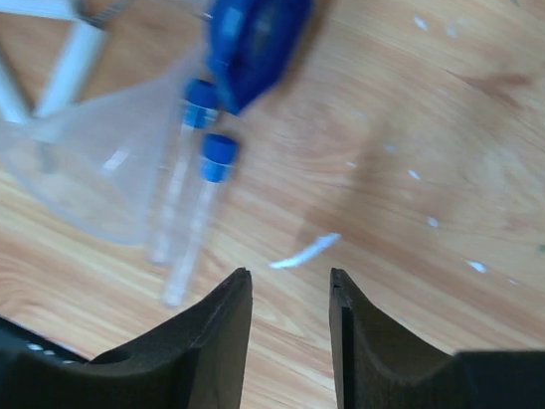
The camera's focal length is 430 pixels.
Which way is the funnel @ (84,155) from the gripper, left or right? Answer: Left.
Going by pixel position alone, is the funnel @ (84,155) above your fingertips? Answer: Yes.
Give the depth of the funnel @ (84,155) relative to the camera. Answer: 0.191 m.
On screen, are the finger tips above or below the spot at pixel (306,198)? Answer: Below.
